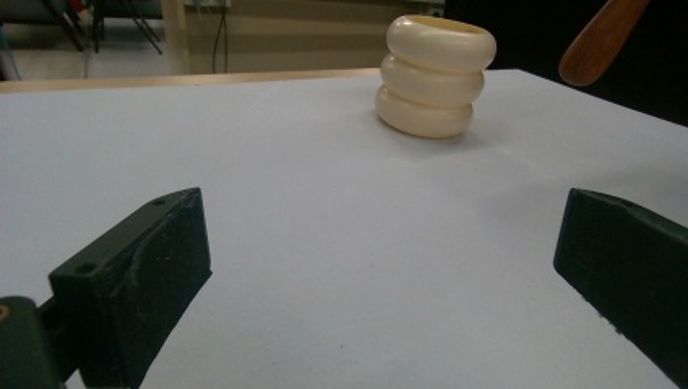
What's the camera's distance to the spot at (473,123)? 40.9 centimeters.
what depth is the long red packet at I can't find the long red packet in this picture.
